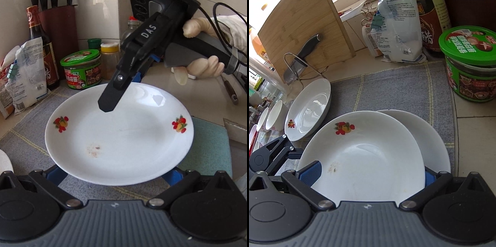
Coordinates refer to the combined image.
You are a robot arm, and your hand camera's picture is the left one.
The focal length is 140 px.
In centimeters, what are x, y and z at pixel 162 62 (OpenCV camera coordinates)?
(15.4, -23.9, 50.7)

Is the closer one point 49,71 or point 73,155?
point 73,155

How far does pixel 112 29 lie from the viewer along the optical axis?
34.0 centimetres

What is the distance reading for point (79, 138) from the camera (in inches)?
6.66

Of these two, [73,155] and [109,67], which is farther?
[109,67]

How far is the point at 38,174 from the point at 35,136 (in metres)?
0.178

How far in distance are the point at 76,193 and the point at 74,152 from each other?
0.190 feet

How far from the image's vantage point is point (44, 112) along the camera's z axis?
27.7cm

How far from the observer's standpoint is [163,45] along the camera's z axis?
0.502 ft

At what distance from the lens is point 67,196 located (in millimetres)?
63

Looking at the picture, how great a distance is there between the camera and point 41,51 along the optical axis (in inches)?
10.22

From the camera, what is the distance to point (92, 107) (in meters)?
0.212

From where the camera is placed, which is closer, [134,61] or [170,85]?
[134,61]

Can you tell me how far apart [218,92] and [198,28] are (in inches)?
12.06

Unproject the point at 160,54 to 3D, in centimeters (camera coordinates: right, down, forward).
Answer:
(4.9, -8.9, 16.1)

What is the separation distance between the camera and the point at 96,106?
216 mm

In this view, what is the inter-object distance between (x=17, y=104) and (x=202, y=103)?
17.77 inches
